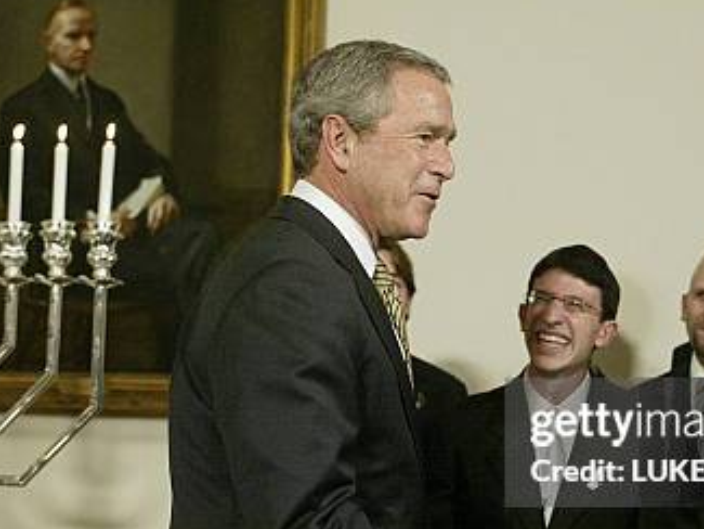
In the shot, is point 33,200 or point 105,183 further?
point 33,200

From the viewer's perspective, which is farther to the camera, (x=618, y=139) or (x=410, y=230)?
(x=618, y=139)

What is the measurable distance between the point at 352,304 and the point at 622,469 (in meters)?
1.03

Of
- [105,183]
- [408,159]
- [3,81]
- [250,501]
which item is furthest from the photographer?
[3,81]

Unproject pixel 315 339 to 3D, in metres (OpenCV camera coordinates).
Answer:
(-0.05, 0.11, 1.79)

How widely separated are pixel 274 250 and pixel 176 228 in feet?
7.08

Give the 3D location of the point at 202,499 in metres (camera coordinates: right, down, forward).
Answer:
(-0.23, 0.36, 1.94)

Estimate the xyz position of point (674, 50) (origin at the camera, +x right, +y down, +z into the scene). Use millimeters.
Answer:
(961, -635, 3706)

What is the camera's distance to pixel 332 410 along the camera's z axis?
69.3 inches

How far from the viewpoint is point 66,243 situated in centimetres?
271

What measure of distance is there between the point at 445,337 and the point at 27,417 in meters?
1.42

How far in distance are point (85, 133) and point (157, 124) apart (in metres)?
0.25

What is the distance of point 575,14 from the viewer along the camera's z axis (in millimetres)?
3810

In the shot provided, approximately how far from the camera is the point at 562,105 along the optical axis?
3786 mm

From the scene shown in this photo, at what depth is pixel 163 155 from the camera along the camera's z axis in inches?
161

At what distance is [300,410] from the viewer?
1743 millimetres

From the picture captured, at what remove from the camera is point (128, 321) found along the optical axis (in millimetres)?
4010

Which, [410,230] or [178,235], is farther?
[178,235]

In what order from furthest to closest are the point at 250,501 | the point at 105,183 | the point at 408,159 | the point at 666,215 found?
the point at 666,215
the point at 105,183
the point at 408,159
the point at 250,501

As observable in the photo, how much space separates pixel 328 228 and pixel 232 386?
34cm

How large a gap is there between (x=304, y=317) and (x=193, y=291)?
221cm

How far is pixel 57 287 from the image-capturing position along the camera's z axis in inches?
108

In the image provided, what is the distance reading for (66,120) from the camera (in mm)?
4214
